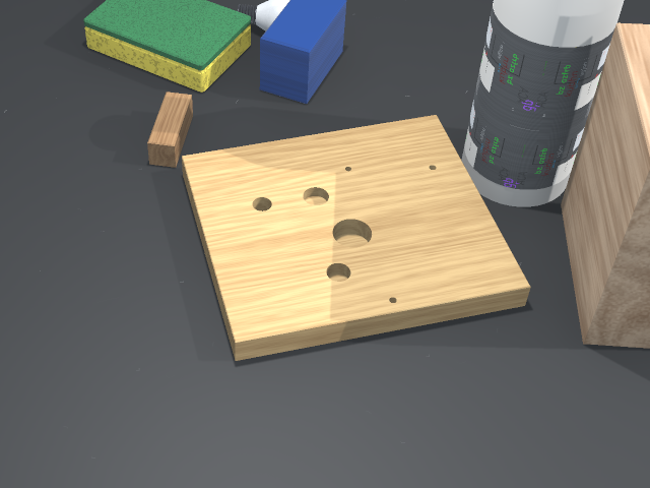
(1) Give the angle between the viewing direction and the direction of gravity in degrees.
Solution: 43
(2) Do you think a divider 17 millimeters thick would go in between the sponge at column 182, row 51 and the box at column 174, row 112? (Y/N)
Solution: Y
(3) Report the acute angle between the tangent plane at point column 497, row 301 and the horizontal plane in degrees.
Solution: 90
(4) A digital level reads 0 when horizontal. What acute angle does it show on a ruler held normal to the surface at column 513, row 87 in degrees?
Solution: 0
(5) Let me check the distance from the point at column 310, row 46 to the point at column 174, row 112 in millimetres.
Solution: 99
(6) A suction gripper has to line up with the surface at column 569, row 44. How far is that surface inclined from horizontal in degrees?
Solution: 89
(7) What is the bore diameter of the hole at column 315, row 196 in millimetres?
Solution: 16
